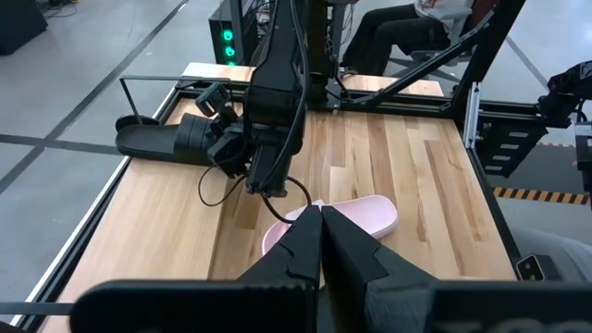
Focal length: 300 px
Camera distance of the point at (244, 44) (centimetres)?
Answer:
212.1 cm
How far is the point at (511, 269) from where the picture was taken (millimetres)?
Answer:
513 mm
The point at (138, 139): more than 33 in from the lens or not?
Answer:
no
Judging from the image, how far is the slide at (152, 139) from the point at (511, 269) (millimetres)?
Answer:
710 mm
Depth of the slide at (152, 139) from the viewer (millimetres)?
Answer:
601 mm
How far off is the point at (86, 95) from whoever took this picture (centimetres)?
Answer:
230.2 cm
